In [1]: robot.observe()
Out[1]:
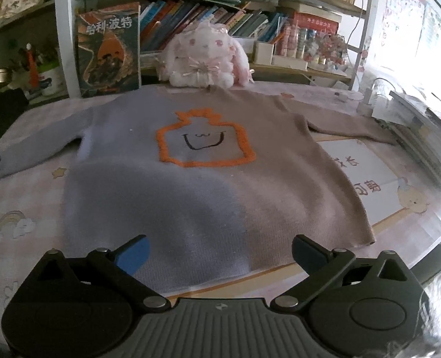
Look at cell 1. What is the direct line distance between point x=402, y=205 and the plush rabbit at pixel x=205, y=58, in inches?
19.6 inches.

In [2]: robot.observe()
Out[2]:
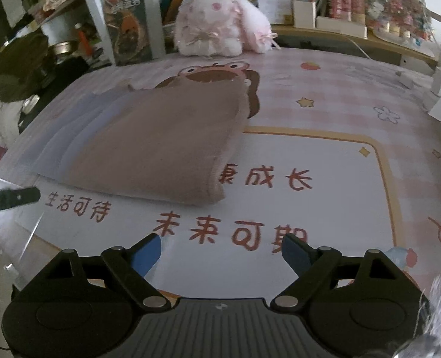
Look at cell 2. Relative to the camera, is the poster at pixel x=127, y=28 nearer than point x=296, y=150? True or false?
False.

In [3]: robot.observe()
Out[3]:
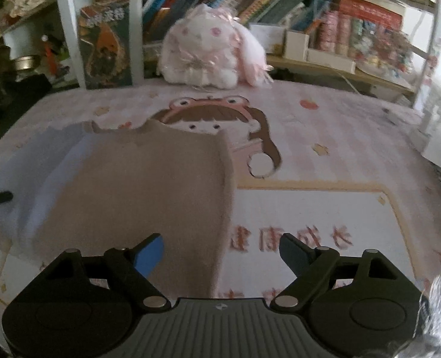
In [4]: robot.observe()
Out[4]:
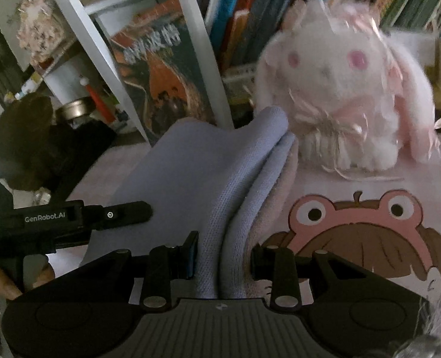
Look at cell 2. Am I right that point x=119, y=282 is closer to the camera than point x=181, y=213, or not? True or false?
True.

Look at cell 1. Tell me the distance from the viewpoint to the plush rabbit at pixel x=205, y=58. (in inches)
18.4 inches.

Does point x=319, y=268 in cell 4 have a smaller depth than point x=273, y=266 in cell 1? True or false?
True.

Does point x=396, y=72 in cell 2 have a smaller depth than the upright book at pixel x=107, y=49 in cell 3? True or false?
True.

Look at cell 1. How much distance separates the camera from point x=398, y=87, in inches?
33.5 inches.

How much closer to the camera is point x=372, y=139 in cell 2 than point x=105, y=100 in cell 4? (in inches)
10.1 inches.

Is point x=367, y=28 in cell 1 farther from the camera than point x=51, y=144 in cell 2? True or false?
True.

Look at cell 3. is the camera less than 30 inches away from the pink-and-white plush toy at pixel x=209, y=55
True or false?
True.

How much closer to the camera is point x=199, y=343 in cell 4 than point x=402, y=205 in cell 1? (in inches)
9.1 inches.

